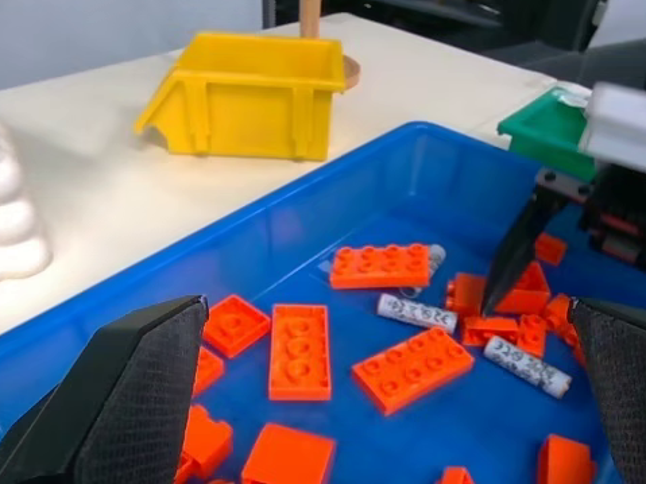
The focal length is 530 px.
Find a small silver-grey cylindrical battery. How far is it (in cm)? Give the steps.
Location: (510, 357)
Opposite edges: (488, 343), (567, 390)
Size in the image = sqrt((567 - 488)^2 + (390 - 343)^2) = 92 px
Physical size: about 4.6 cm
Depth = focal length * physical size / size in the image = 530 * 4.6 / 92 = 26.5 cm
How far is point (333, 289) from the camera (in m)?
0.33
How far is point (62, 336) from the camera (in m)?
0.23
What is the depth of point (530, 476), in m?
0.24
